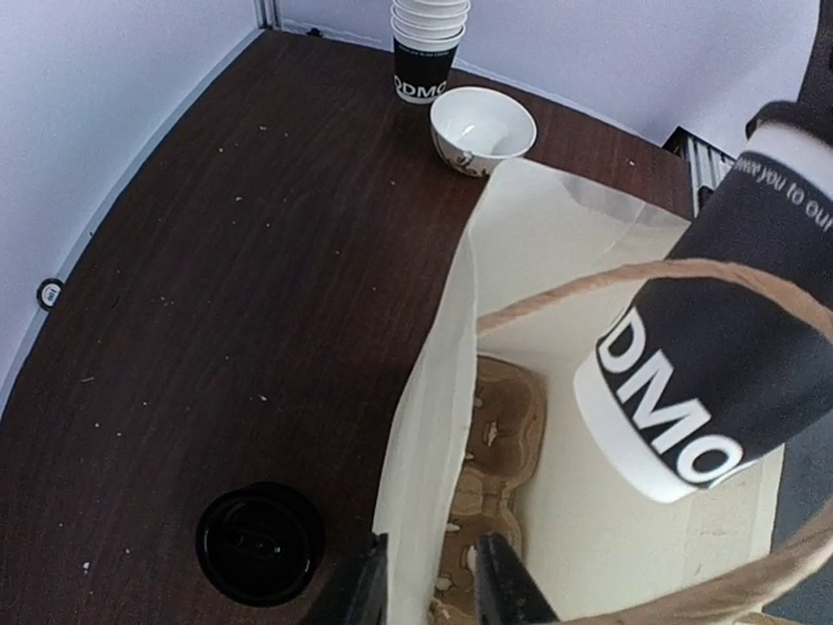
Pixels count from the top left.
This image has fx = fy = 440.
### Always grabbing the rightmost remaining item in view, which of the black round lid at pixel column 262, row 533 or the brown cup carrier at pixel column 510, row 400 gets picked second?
the black round lid

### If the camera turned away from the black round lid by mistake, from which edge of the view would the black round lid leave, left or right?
left

